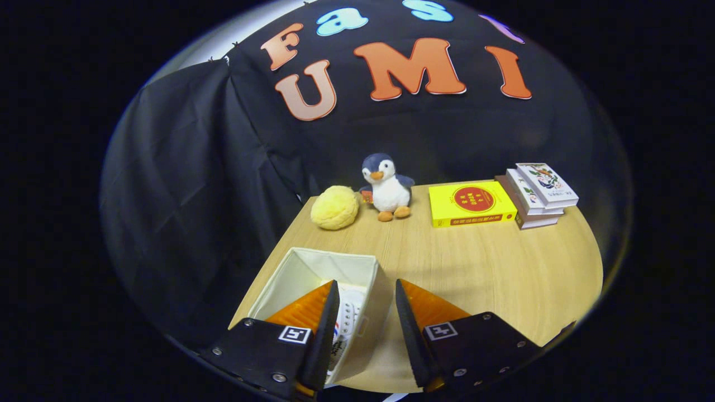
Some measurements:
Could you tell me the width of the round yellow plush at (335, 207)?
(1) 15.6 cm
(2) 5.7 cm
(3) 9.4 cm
(1)

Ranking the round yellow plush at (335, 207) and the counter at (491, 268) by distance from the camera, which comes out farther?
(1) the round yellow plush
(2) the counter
(1)

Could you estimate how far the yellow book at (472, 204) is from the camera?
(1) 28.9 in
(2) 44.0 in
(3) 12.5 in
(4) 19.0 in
(4)

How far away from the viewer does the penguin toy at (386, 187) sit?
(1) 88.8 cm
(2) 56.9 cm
(2)

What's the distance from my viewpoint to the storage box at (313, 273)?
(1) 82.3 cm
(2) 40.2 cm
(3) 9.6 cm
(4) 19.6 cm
(2)

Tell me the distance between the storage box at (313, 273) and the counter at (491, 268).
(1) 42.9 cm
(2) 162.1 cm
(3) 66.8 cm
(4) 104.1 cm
(1)

